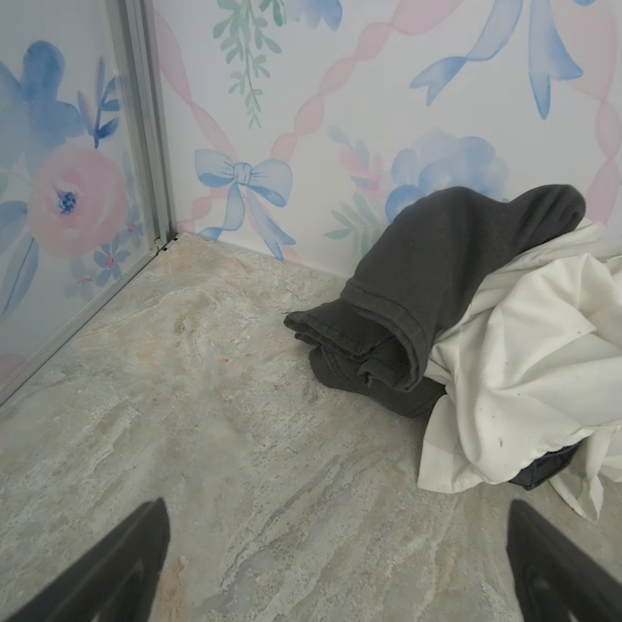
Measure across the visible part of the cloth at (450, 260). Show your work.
Physical size ≈ 21.8 cm
Opposite edges: (344, 357), (524, 193)
Size in pixels = √((524 − 344)² + (357 − 193)²) = 244 px
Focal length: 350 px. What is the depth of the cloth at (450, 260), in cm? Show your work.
Distance = focal length × physical size / size in pixels = 350 × 21.8 / 244 = 31.3 cm
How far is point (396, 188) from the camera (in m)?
0.469
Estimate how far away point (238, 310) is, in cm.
44.1
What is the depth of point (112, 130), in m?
0.425
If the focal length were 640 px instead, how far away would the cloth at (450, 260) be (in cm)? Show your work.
Distance = focal length × physical size / size in pixels = 640 × 21.8 / 244 = 57.2 cm
